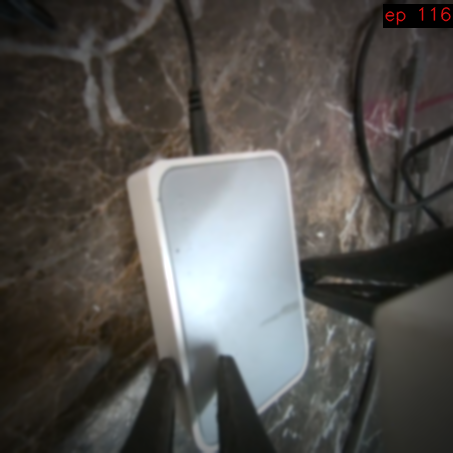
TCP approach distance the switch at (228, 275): 1.8 centimetres
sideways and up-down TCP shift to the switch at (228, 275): right 1.4 centimetres, up 2.9 centimetres
